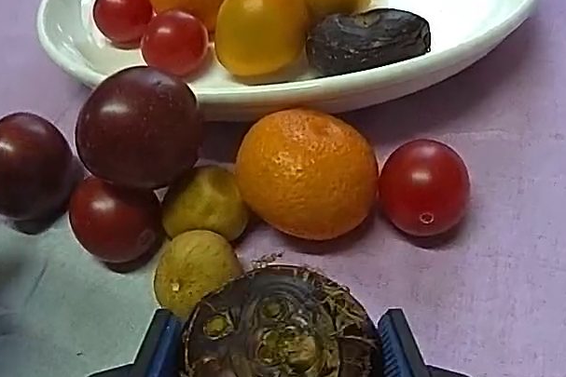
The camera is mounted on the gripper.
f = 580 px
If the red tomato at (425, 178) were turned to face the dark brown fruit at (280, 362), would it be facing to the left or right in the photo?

left

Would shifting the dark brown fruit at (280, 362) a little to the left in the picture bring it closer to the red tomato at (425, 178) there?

no

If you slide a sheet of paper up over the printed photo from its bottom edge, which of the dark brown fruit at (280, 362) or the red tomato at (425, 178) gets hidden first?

the dark brown fruit

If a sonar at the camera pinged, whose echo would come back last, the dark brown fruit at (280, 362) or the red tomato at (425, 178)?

the red tomato

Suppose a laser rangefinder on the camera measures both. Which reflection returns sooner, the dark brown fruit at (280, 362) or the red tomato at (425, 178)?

the dark brown fruit

